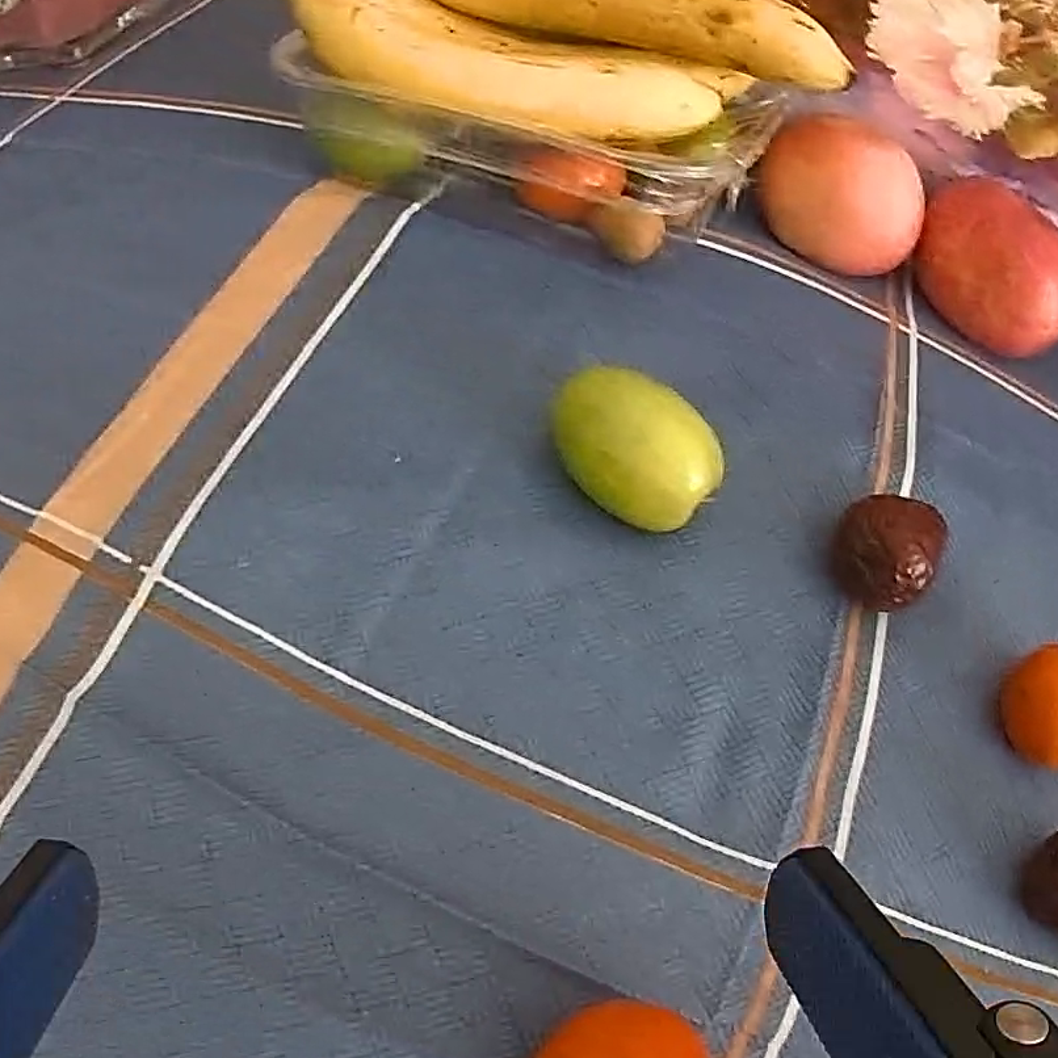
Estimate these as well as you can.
The green fruit @ (x=641, y=453) measures 49 mm across.
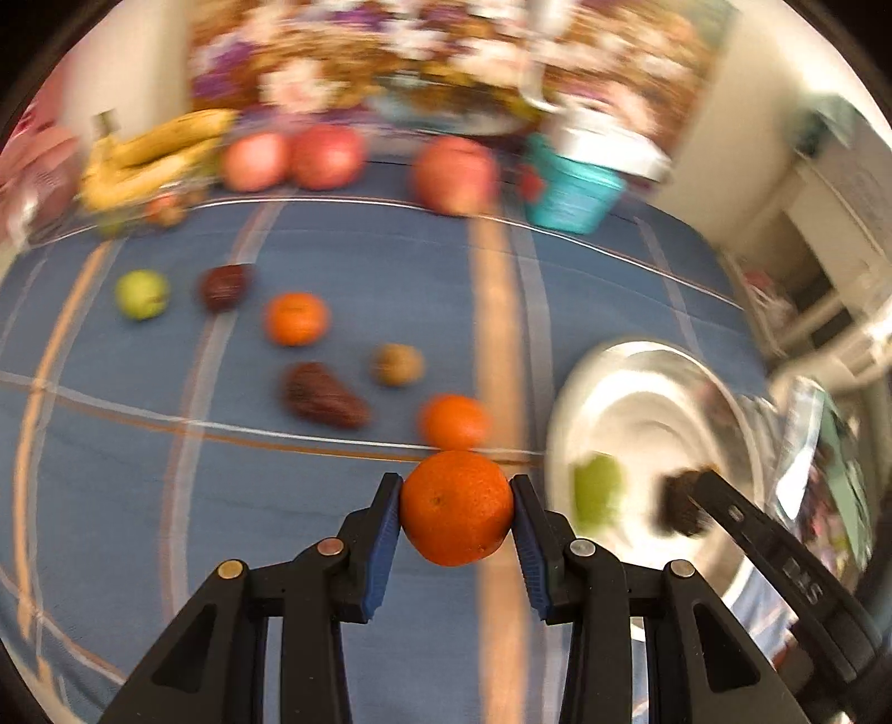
The wrinkled dark date @ (x=314, y=395) measures 28 mm across.
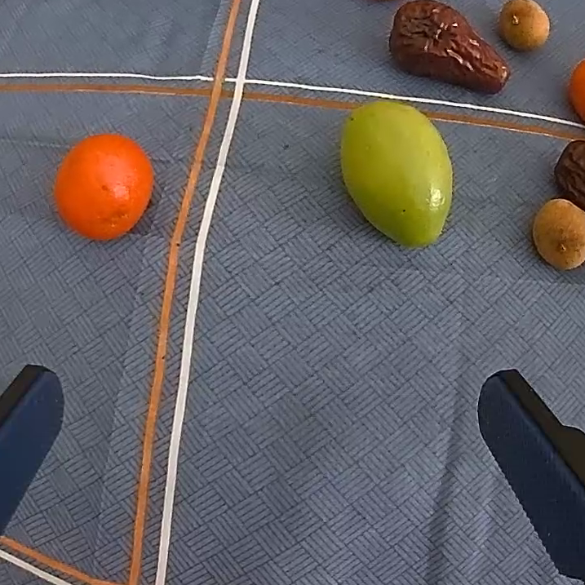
The large green fruit @ (x=396, y=166) measures 38 mm across.
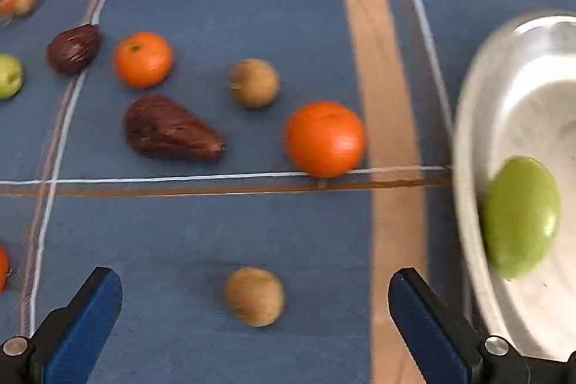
The small brown fruit @ (x=252, y=290) measures 27 mm across.
